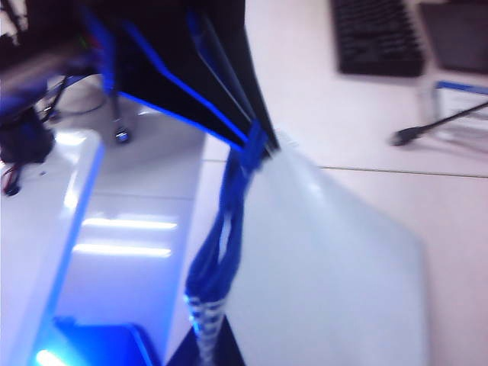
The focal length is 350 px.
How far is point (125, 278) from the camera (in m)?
1.23
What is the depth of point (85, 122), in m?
1.72
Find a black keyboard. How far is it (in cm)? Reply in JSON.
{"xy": [377, 33], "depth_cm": 58.3}
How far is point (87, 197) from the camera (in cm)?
44.0
